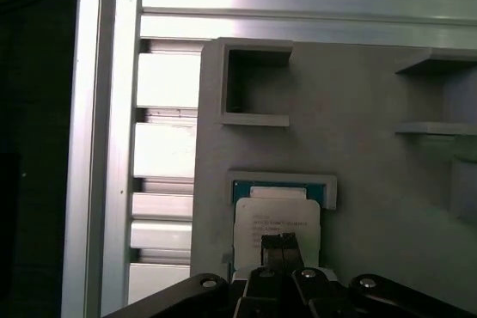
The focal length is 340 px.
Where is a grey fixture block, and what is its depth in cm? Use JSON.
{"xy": [459, 82], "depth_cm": 17.2}
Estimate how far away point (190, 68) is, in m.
0.20
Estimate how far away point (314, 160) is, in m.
0.19
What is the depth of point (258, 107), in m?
0.19
